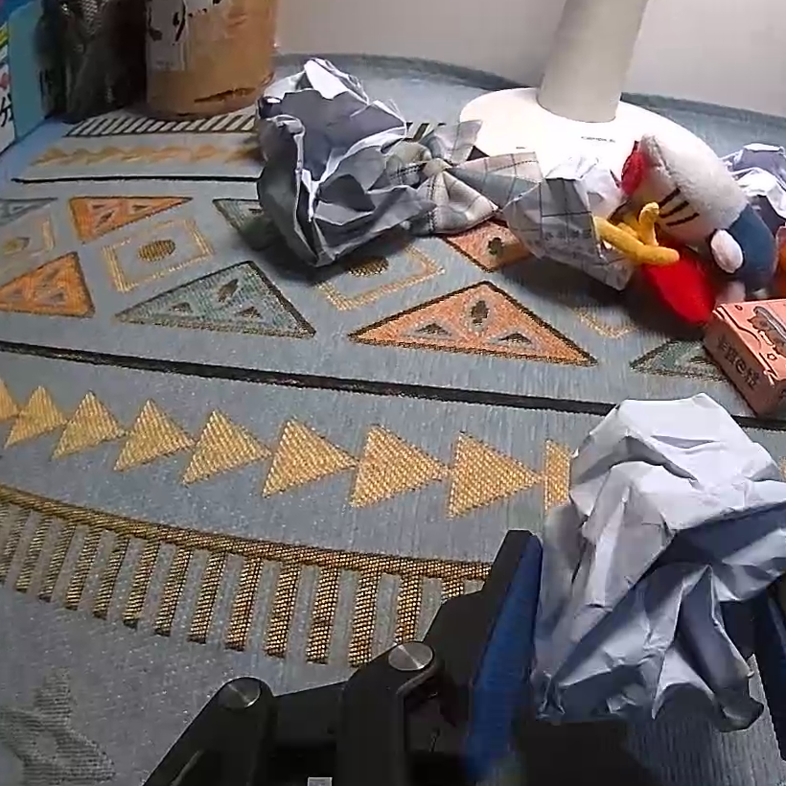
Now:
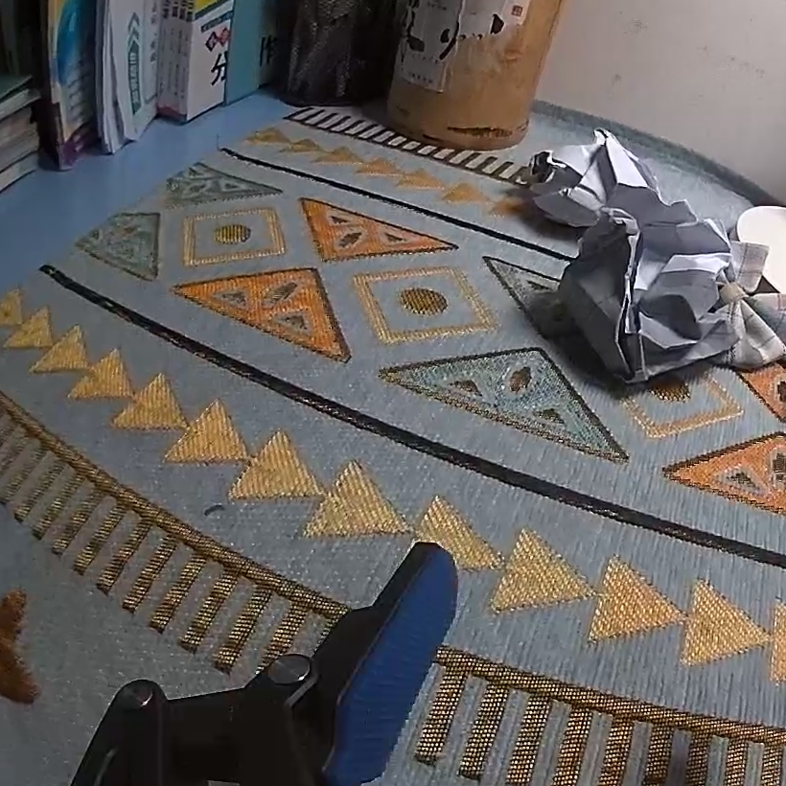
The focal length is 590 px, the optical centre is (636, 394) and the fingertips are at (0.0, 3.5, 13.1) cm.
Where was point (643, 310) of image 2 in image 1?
[319, 197]
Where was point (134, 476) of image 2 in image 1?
out of view
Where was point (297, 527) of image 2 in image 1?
[48, 455]
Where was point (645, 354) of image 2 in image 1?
[325, 235]
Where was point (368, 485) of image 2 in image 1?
[98, 407]
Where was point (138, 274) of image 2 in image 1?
out of view
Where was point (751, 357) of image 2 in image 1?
[455, 220]
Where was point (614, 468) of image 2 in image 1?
[302, 343]
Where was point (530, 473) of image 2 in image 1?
[225, 363]
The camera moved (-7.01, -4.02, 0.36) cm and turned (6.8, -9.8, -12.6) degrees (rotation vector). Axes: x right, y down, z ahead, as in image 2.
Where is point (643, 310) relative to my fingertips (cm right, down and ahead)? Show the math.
Same point in image 1: (319, 197)
Lens distortion: too large to triangulate
Depth by eye ≈ 21.2 cm
Right of the camera = (x - centre x) · depth / focal length = (643 - 636) · 21.2 / 590 = 0.3 cm
Down from the camera = (y - centre y) · depth / focal length = (310 - 394) · 21.2 / 590 = -3.0 cm
Offset = (right, down, depth) - fingertips = (0.3, -3.0, 21.2) - (0.0, 3.5, 13.1) = (0.3, -6.5, 8.1) cm
Would closing now pinch that exact spot? no
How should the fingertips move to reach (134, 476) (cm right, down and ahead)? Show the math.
Same point in image 1: out of view, so can't triangulate
Depth by eye ≈ 12.2 cm
Right of the camera ≈ -14.4 cm
Down from the camera ≈ 2.4 cm
Offset = (right, down, depth) - fingertips = (-14.4, 2.4, 12.2) - (0.0, 3.5, 13.1) = (-14.4, -1.1, -0.9) cm
Would closing now pinch that exact spot? no
